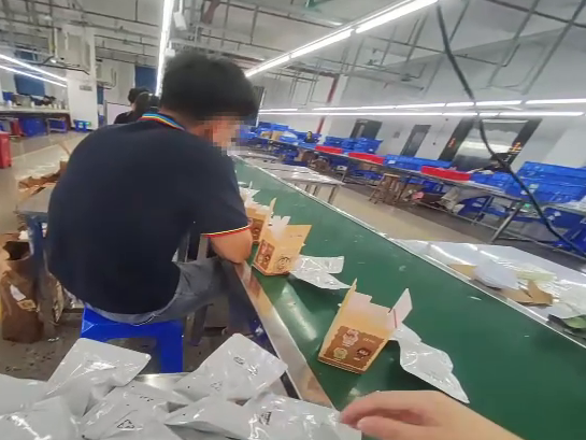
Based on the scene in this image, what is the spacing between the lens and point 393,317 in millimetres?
484

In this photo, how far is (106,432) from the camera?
0.794 ft

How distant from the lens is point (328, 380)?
1.621 feet

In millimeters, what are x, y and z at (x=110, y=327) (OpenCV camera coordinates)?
(-505, 389, 825)

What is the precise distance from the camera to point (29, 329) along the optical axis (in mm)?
1164

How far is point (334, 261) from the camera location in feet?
2.87

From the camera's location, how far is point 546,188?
5.54 meters

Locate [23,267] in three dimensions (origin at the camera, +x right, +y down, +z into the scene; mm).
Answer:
(-994, 220, 1096)

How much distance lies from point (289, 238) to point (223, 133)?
346 mm

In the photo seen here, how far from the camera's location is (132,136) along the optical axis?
73.6 cm

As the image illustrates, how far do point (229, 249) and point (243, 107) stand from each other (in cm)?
42.0

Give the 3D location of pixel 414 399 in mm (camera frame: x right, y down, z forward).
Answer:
(102, 197, 270)

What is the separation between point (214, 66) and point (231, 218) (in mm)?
414

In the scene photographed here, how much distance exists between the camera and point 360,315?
1.568 ft

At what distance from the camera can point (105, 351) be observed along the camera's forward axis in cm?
38.6
